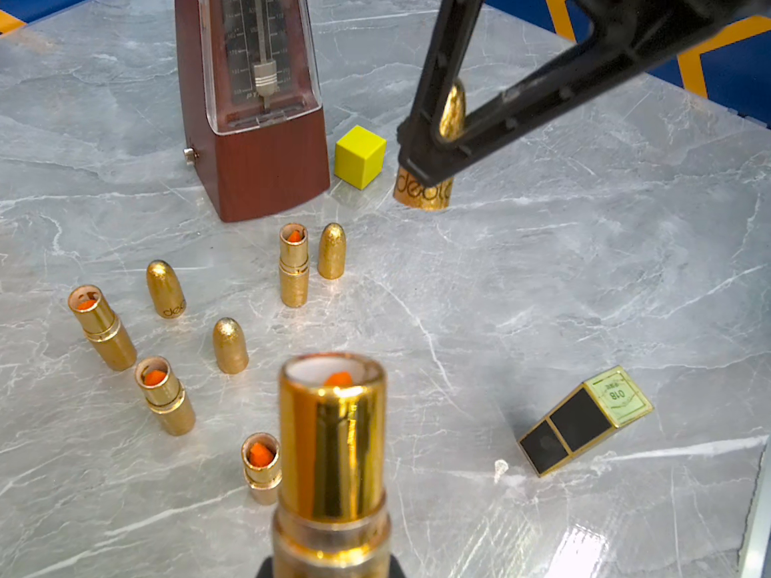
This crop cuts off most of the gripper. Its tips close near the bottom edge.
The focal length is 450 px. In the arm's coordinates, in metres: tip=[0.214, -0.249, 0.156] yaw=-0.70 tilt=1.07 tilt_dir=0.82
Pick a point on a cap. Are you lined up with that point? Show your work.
Cap: pixel (427, 193)
Going straight down, the gripper lands at: (332, 577)
Gap right in the image ≈ 0.034 m
Gap up in the image ≈ 0.112 m
Image right, in the arm's axes = (cos(yaw), sin(yaw)) = (cos(-0.70), sin(-0.70)) = (0.765, -0.644)
Image up, in the arm's axes = (-sin(yaw), cos(yaw)) = (0.644, 0.765)
Move = gap right * image right + gap up * image up = 0.034 * (0.765, -0.644) + 0.112 * (0.644, 0.765) = (0.098, 0.064) m
Target = tip + move = (0.214, -0.249) + (0.098, 0.064) = (0.312, -0.185) m
Length of the move = sqrt(0.098^2 + 0.064^2) = 0.117 m
Lined up (within 0.02 m)? 0.117 >= 0.02, so no
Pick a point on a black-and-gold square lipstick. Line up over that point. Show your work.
Black-and-gold square lipstick: pixel (580, 420)
Going straight down, the gripper lands at: (332, 577)
Gap right in the image ≈ 0.125 m
Gap up in the image ≈ 0.072 m
Image right, in the arm's axes = (cos(yaw), sin(yaw)) = (cos(-0.70), sin(-0.70)) = (0.765, -0.644)
Image up, in the arm's axes = (-sin(yaw), cos(yaw)) = (0.644, 0.765)
Move = gap right * image right + gap up * image up = 0.125 * (0.765, -0.644) + 0.072 * (0.644, 0.765) = (0.142, -0.025) m
Target = tip + move = (0.214, -0.249) + (0.142, -0.025) = (0.356, -0.274) m
Length of the move = sqrt(0.142^2 + (-0.025)^2) = 0.144 m
Lined up before moving (within 0.02 m)? 0.144 >= 0.02, so no
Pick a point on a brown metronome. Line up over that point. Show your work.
Brown metronome: pixel (253, 70)
Going straight down, the gripper lands at: (332, 577)
Gap right in the image ≈ -0.043 m
Gap up in the image ≈ 0.267 m
Image right, in the arm's axes = (cos(yaw), sin(yaw)) = (cos(-0.70), sin(-0.70)) = (0.765, -0.644)
Image up, in the arm's axes = (-sin(yaw), cos(yaw)) = (0.644, 0.765)
Move = gap right * image right + gap up * image up = -0.043 * (0.765, -0.644) + 0.267 * (0.644, 0.765) = (0.139, 0.232) m
Target = tip + move = (0.214, -0.249) + (0.139, 0.232) = (0.353, -0.017) m
Length of the move = sqrt(0.139^2 + 0.232^2) = 0.270 m
Lined up before moving (within 0.02 m)? 0.270 >= 0.02, so no
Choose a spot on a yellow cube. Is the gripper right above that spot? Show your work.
Yellow cube: pixel (360, 157)
Going straight down, the gripper lands at: (332, 577)
Gap right in the image ≈ 0.031 m
Gap up in the image ≈ 0.281 m
Image right, in the arm's axes = (cos(yaw), sin(yaw)) = (cos(-0.70), sin(-0.70)) = (0.765, -0.644)
Image up, in the arm's axes = (-sin(yaw), cos(yaw)) = (0.644, 0.765)
Move = gap right * image right + gap up * image up = 0.031 * (0.765, -0.644) + 0.281 * (0.644, 0.765) = (0.205, 0.195) m
Target = tip + move = (0.214, -0.249) + (0.205, 0.195) = (0.419, -0.054) m
Length of the move = sqrt(0.205^2 + 0.195^2) = 0.283 m
Lined up (within 0.02 m)? 0.283 >= 0.02, so no
